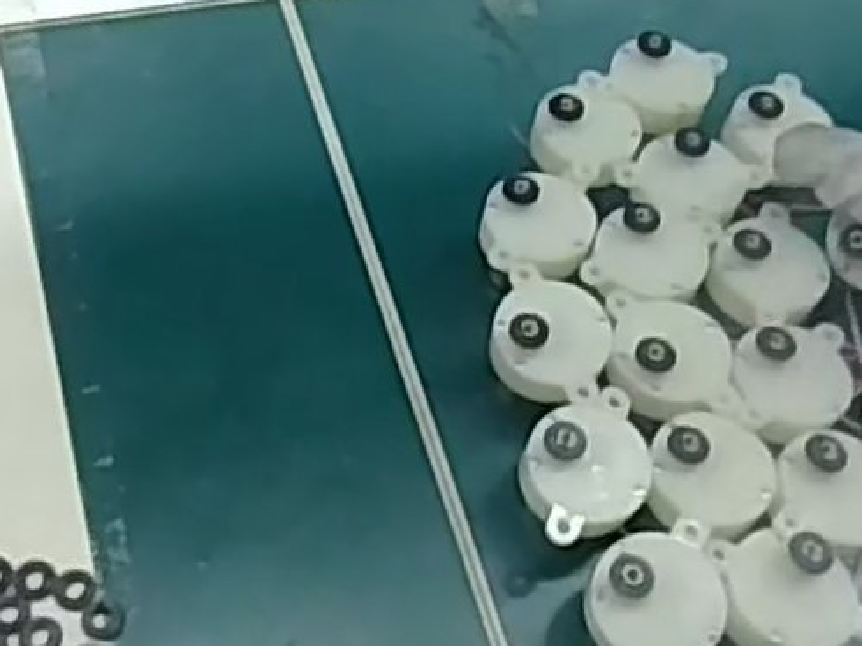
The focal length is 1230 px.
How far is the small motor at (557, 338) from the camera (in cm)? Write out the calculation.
Endpoints: (539, 274), (539, 405)
Physical size ≈ 3.6 cm
Size in pixels = 405 - 274 = 131 px
Distance from the camera = focal length × physical size / size in pixels = 1230 × 3.6 / 131 = 33.8 cm
